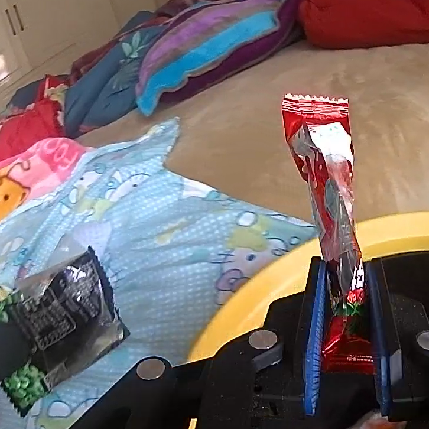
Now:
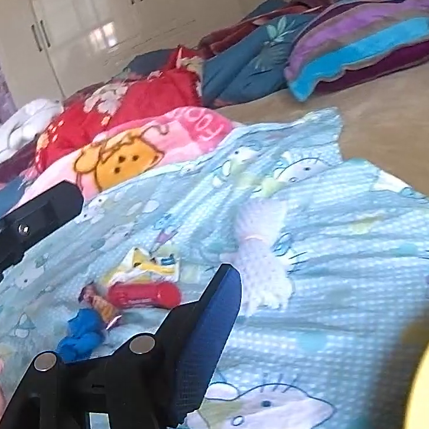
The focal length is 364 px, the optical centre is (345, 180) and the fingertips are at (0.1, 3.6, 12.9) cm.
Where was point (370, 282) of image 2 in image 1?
[166, 292]
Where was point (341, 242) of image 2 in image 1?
[146, 256]
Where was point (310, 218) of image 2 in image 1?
[129, 235]
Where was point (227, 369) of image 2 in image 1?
[60, 388]
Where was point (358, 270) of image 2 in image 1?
[159, 281]
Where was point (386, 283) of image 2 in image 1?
[178, 292]
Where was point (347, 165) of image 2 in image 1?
[155, 177]
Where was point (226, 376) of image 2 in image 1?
[60, 395]
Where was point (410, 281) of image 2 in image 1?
[200, 288]
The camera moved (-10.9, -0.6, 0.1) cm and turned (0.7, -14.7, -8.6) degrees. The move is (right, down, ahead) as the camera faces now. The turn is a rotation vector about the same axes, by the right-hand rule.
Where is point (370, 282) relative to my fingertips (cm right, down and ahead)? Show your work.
In image 1: (166, 292)
Lens distortion: too large to triangulate
Depth ≈ 29.1 cm
Right of the camera ≈ 2.0 cm
Down from the camera ≈ 8.4 cm
Offset = (right, down, depth) - fingertips = (2.0, 8.4, 29.1) - (0.1, 3.6, 12.9) = (1.9, 4.8, 16.2) cm
If I closed now, would that point be between the fingertips? no
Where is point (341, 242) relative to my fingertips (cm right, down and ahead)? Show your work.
In image 1: (146, 256)
Lens distortion: too large to triangulate
Depth ≈ 33.6 cm
Right of the camera = (x - centre x) * depth / focal length = (341 - 345) * 33.6 / 364 = -0.4 cm
Down from the camera = (y - centre y) * depth / focal length = (242 - 180) * 33.6 / 364 = 5.7 cm
Offset = (right, down, depth) - fingertips = (-0.4, 5.7, 33.6) - (0.1, 3.6, 12.9) = (-0.5, 2.1, 20.7) cm
If I closed now, would that point be between the fingertips? no
